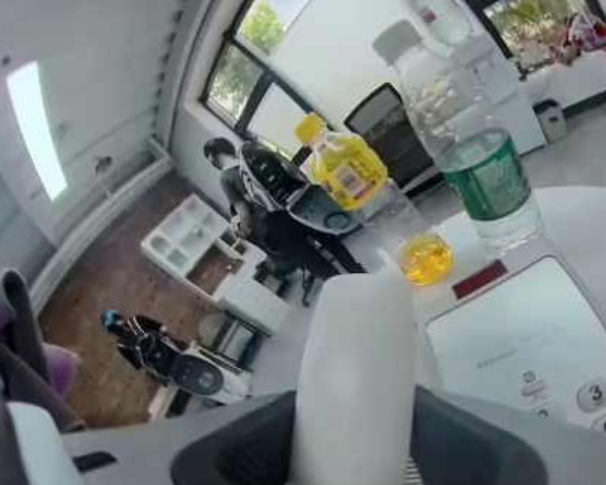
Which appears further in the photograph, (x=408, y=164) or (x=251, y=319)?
(x=251, y=319)

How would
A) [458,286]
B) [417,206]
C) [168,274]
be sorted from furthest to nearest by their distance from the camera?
[168,274]
[417,206]
[458,286]

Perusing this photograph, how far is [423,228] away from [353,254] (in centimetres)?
219.6

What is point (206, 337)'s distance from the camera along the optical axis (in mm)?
2752

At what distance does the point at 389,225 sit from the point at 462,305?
11.6 cm

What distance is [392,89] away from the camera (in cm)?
154.6

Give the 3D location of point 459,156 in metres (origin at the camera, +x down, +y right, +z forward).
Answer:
(-0.070, 0.114, 0.143)

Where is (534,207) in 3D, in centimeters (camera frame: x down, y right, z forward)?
(-4.0, 19.5, 13.3)

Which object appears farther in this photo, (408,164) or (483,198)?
(408,164)

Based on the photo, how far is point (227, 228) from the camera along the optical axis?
3394mm

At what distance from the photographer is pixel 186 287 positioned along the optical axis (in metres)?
3.020

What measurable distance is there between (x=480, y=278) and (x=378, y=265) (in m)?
1.681

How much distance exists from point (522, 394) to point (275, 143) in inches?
124.82

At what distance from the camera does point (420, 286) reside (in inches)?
10.32

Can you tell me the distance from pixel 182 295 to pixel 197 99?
257.1 centimetres

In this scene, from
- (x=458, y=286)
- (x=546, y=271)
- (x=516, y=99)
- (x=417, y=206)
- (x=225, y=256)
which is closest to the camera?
(x=546, y=271)

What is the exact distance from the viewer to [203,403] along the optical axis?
7.823ft

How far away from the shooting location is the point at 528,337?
4.16 inches

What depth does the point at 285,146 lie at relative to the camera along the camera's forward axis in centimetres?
286.5

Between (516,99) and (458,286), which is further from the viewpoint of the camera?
(516,99)

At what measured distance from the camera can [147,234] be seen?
9.950 feet

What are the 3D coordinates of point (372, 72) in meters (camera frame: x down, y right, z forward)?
(-1.613, 0.565, 1.843)

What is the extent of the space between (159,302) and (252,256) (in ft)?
4.627
